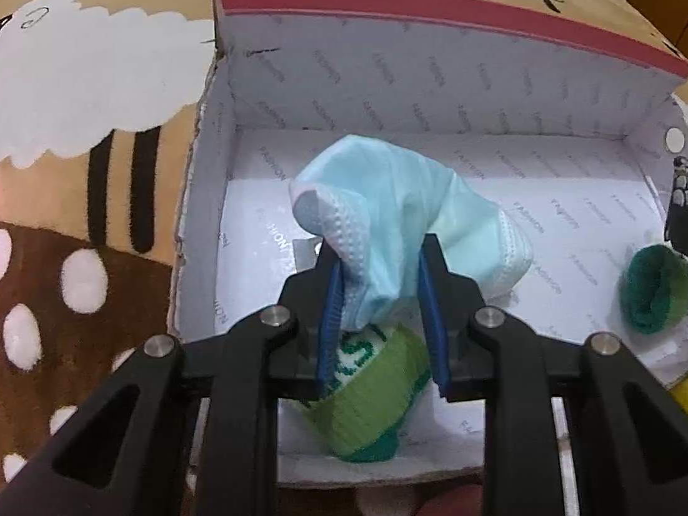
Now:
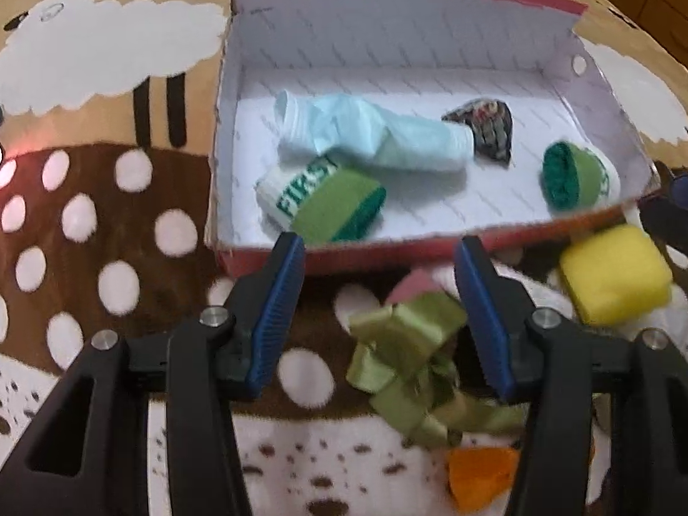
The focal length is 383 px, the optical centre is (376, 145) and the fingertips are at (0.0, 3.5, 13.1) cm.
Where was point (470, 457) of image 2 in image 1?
out of view
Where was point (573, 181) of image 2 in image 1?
[663, 301]
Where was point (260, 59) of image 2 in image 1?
[262, 116]
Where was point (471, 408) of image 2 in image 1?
out of view
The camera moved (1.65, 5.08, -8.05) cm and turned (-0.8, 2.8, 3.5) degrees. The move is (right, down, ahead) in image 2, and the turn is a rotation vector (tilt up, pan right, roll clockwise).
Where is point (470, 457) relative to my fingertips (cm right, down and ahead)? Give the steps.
In image 1: out of view, so can't triangulate
Depth by eye ≈ 12.1 cm
Right of the camera ≈ 4.1 cm
Down from the camera ≈ 13.5 cm
Offset = (right, down, depth) - fingertips = (4.1, 13.5, 12.1) - (0.0, 3.5, 13.1) = (4.1, 10.0, -1.0) cm
Between the fingers? no
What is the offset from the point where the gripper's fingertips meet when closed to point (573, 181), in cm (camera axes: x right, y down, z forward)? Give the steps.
In image 1: (663, 301)
Lens distortion: too large to triangulate
Depth by eye ≈ 22.6 cm
Right of the camera ≈ 12.9 cm
Down from the camera ≈ 2.3 cm
Offset = (right, down, depth) - fingertips = (12.9, 2.3, 22.6) - (0.0, 3.5, 13.1) = (12.9, -1.2, 9.5) cm
Between the fingers? no
